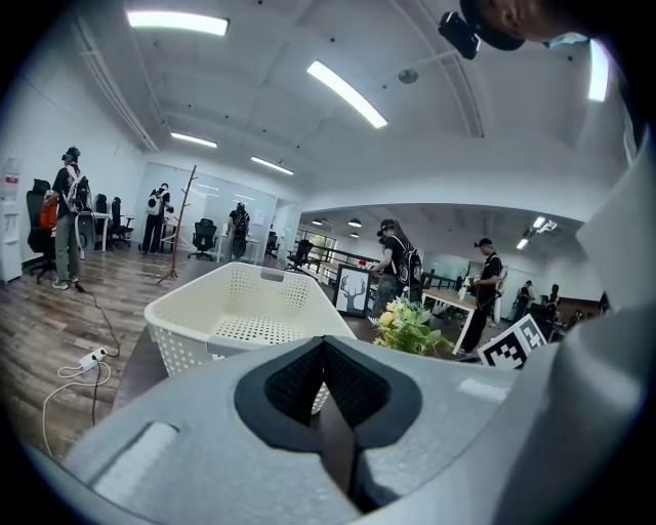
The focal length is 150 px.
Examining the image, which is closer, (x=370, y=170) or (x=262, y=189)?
(x=370, y=170)

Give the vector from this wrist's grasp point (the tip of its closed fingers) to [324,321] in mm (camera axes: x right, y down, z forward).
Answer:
(-6, 65, 175)

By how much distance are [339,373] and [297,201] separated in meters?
5.537

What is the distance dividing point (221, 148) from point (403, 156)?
486.3cm

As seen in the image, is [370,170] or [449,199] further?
[370,170]

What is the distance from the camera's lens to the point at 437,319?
9.366ft

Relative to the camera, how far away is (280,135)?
3422mm

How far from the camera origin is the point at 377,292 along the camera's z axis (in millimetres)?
1770

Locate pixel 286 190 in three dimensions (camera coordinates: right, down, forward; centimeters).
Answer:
(-123.7, -233.2, 486.0)

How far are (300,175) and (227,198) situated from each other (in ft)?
8.297

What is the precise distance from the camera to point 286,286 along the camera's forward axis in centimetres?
47.2

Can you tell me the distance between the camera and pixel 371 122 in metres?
1.638

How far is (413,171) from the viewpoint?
238.6cm

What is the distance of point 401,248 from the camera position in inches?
62.85

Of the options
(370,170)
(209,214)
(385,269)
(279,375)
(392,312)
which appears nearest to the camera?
(279,375)

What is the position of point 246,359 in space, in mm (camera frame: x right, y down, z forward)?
(-41, 53, 69)

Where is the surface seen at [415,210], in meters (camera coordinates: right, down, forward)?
(2.520, -1.347, 3.780)

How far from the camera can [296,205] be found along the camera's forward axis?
5.110m

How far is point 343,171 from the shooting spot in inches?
154.22

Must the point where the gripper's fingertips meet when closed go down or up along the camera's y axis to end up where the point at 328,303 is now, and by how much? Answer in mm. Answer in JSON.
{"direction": "down", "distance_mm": 30}

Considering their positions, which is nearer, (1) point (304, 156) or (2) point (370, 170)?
(2) point (370, 170)

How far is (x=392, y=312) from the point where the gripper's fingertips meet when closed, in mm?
286

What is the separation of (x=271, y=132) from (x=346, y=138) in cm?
208.8

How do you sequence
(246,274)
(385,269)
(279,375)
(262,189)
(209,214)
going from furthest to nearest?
(262,189) > (209,214) > (385,269) > (246,274) > (279,375)

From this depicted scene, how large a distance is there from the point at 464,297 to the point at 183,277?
11.110 feet

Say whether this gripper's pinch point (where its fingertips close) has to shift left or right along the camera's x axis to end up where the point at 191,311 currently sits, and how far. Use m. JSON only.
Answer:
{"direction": "left", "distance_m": 0.225}

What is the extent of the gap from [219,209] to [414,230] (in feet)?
18.768
